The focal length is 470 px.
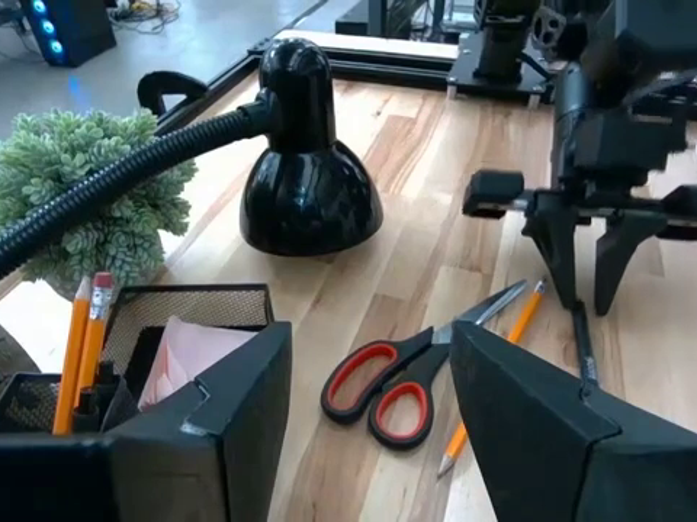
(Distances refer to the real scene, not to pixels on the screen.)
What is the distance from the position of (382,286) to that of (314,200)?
92 millimetres

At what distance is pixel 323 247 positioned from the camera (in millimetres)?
388

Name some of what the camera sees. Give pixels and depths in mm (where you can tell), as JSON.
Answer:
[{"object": "smooth orange-handled scissors", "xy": [401, 380], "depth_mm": 325}, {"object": "dark mesh organizer", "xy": [219, 306]}]

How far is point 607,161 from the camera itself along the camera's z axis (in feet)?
1.086

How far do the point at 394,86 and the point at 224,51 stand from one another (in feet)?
9.459

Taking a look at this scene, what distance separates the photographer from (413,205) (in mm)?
482

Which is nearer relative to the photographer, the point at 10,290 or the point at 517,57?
the point at 10,290

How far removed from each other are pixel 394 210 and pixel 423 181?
63mm

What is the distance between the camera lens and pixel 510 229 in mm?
448

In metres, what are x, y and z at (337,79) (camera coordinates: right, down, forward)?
(-0.017, -0.279, 0.723)

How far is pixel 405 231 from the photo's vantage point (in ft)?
1.478

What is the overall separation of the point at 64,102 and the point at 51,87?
0.903ft

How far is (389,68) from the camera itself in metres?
0.701

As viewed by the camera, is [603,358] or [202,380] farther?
[603,358]

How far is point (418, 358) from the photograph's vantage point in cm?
33.8

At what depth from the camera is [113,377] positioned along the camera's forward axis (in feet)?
0.779

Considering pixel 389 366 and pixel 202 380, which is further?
pixel 389 366

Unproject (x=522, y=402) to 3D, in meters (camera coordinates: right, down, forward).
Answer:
(0.027, 0.022, 0.074)
